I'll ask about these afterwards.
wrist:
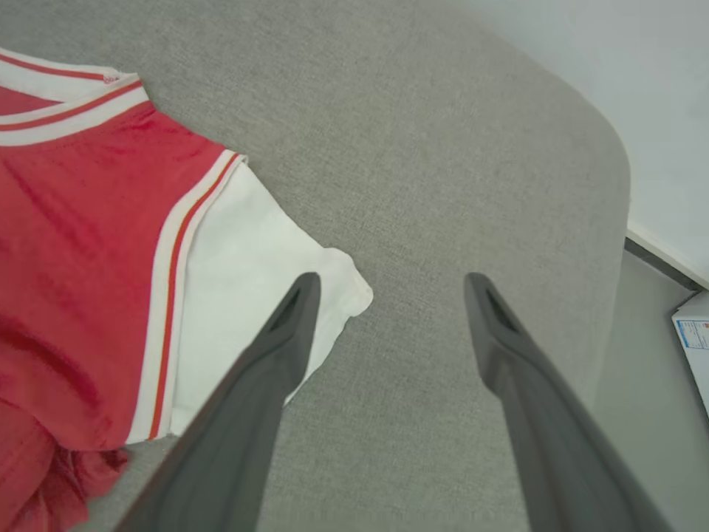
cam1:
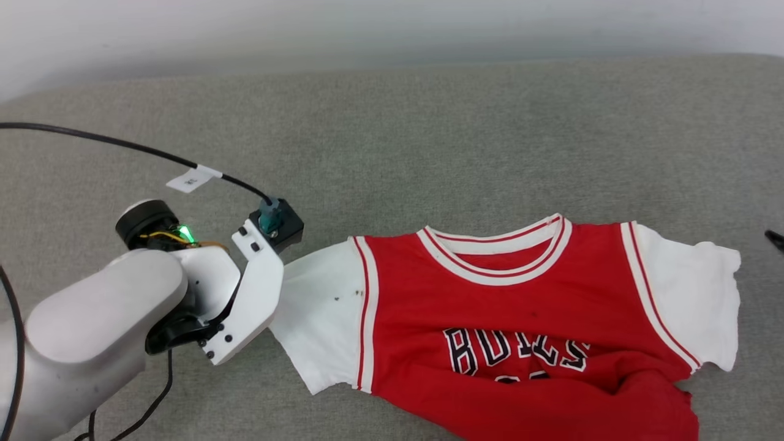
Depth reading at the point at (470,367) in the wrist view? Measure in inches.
10.2 inches
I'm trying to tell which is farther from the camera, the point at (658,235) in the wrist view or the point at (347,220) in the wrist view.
The point at (658,235) in the wrist view
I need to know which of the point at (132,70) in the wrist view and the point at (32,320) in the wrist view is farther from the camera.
The point at (132,70) in the wrist view
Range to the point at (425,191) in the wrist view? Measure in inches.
10.6 inches
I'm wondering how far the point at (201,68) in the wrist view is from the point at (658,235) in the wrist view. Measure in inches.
33.5 inches
